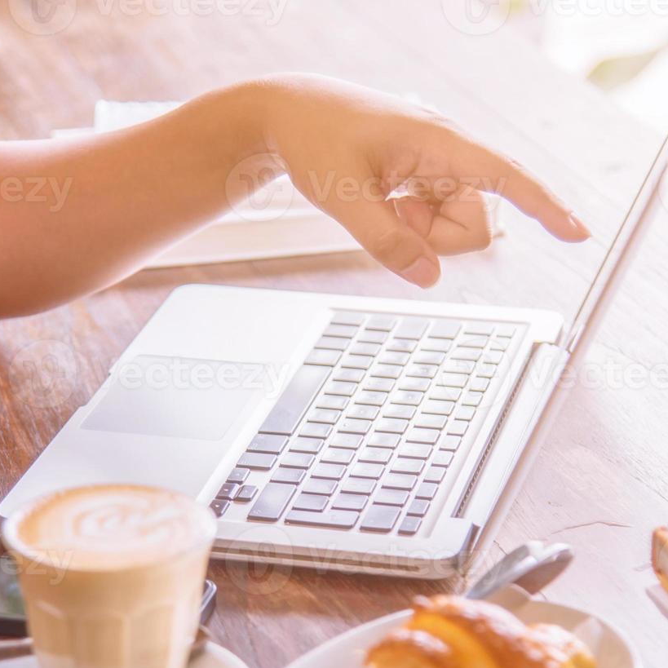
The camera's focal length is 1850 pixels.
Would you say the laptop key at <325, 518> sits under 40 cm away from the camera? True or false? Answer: false
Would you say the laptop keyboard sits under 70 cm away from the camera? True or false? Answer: false
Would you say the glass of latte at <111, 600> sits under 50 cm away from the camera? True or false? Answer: false
